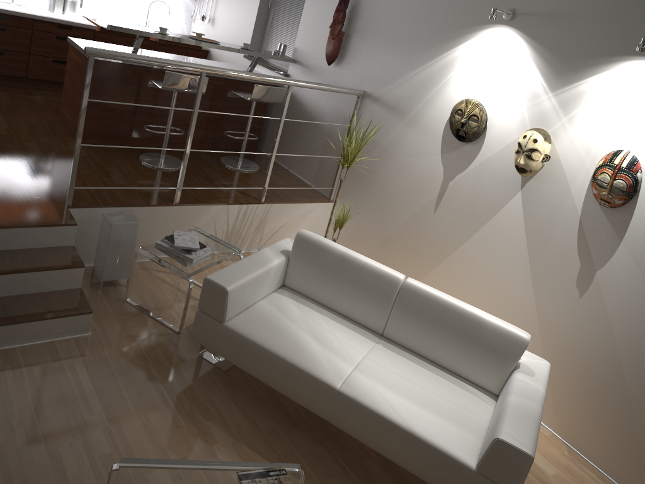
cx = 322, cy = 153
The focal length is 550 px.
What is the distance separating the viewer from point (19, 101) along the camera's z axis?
17.9 feet

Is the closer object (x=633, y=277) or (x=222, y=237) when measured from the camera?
(x=633, y=277)

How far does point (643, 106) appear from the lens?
3075 millimetres

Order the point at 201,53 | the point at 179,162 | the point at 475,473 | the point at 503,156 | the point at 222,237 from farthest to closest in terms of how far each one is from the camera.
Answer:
the point at 201,53 > the point at 179,162 > the point at 222,237 > the point at 503,156 > the point at 475,473

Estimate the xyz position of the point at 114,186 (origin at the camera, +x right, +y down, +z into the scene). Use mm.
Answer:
(-1540, 245, 4079)

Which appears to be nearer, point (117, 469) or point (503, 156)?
point (117, 469)

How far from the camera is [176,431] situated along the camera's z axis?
2.65 metres

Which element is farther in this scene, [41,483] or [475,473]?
[475,473]

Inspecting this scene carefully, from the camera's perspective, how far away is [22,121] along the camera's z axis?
4.91 meters

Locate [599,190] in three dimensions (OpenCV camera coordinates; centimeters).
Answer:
(160, 21, 318)

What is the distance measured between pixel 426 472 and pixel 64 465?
157 centimetres

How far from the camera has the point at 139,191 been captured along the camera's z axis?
4.12 m

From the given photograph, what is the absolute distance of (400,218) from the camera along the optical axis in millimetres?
4421

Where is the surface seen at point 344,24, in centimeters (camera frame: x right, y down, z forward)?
(20, -118, 504)

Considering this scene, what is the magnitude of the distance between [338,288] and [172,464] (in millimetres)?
1381

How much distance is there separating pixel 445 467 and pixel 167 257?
193 cm

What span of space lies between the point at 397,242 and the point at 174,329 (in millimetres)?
1876

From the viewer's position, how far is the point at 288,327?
3022 millimetres

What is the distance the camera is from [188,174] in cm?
474

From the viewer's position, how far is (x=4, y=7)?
5.62 metres

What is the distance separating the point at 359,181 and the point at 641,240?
7.46 feet

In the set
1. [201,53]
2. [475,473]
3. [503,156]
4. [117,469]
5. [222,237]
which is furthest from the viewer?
[201,53]

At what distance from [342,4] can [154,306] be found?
2.98 metres
